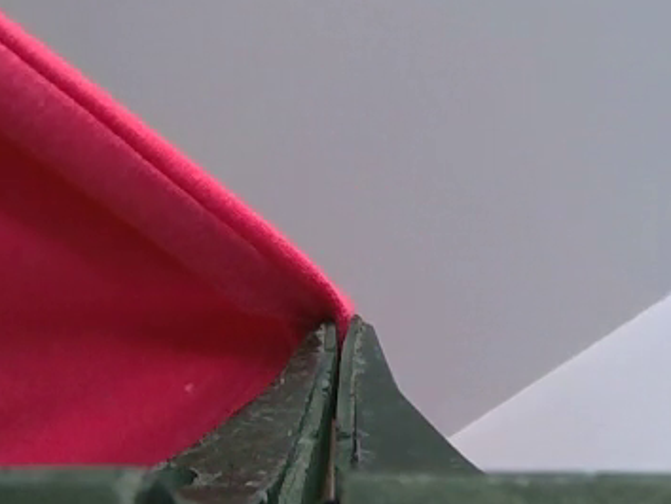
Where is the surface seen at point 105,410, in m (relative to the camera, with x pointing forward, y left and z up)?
(0.174, 0.053, -0.036)

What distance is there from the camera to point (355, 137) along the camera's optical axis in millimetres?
758

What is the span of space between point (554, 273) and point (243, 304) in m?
0.659

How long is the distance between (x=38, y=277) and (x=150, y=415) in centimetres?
4.1

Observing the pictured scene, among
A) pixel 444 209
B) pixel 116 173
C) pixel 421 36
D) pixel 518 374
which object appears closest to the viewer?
pixel 116 173

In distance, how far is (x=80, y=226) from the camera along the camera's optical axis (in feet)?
0.535

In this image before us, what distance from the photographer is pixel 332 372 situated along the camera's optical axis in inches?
4.61

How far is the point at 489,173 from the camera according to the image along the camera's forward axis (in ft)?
2.456

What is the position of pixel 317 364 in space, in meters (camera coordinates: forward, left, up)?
(0.117, 0.003, -0.018)

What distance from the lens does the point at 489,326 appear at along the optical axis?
0.815 m

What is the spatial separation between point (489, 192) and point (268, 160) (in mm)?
232

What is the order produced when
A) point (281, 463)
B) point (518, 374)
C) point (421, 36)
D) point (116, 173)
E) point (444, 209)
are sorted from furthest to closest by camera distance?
1. point (518, 374)
2. point (444, 209)
3. point (421, 36)
4. point (116, 173)
5. point (281, 463)

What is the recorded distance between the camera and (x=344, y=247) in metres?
0.814

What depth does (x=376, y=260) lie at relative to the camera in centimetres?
81.3

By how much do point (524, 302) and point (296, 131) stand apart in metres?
0.302

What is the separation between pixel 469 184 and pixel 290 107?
0.197 metres

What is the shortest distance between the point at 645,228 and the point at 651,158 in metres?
0.073

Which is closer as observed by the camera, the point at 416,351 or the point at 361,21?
the point at 361,21

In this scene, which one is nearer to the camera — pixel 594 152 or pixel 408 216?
pixel 594 152

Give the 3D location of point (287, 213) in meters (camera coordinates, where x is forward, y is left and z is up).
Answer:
(0.808, 0.051, 0.042)

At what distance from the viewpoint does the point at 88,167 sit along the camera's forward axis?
0.150 meters

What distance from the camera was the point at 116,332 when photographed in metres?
0.173

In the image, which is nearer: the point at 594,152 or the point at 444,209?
the point at 594,152
